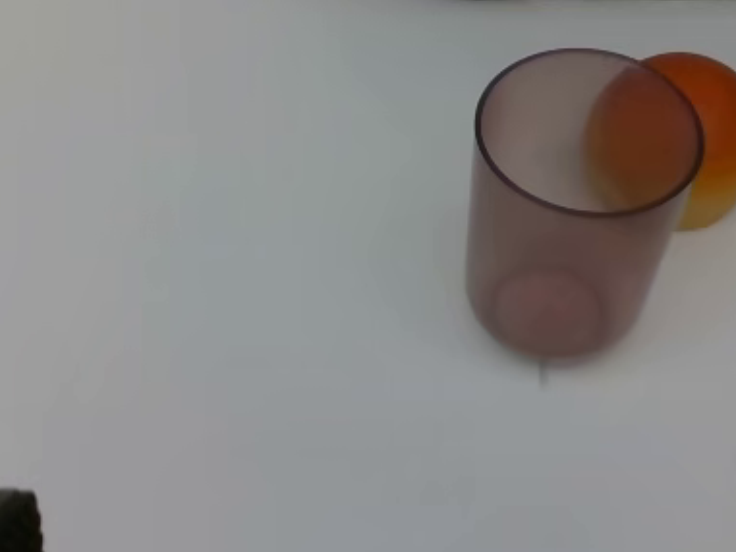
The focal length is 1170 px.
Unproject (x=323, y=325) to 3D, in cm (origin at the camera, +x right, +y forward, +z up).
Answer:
(-1.7, 44.1, -1.8)

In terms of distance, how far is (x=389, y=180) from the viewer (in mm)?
477

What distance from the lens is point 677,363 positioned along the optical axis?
43.2cm

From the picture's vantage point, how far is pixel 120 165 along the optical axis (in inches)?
18.96

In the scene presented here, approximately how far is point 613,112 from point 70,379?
214 millimetres

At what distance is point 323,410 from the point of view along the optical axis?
16.59 inches

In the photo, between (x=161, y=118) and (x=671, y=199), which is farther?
(x=161, y=118)

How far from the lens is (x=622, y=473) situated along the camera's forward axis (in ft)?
1.340

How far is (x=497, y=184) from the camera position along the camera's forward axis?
13.97 inches

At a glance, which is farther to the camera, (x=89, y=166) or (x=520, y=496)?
(x=89, y=166)

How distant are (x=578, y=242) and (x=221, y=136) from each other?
0.190m

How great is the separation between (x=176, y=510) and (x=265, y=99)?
0.185 meters

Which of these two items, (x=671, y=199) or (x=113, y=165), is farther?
(x=113, y=165)

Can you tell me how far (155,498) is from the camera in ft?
1.324

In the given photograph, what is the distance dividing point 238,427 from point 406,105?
163mm

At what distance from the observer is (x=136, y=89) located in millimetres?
504

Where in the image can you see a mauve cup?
(582, 205)

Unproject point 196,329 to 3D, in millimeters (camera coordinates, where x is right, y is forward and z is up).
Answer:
(-64, 440, -20)
